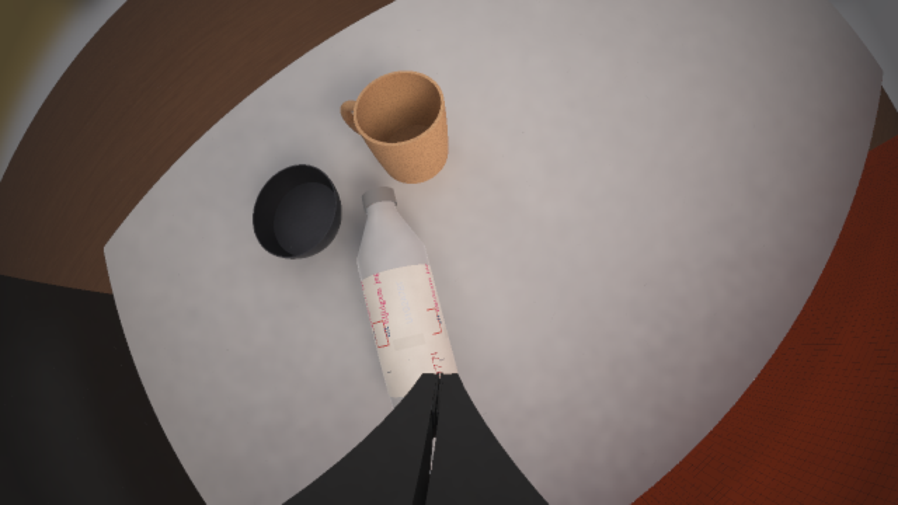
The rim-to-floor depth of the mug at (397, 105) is 84 millimeters.
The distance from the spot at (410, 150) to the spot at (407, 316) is 128 millimeters.
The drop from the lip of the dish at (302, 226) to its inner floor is 30 millimeters.
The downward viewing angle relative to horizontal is 79 degrees.
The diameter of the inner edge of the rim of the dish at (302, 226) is 90 millimeters.
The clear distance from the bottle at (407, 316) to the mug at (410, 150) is 16 millimeters.
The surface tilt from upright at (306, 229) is 90 degrees.
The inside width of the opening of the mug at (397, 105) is 69 millimeters.
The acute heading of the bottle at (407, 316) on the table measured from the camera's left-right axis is 75 degrees.
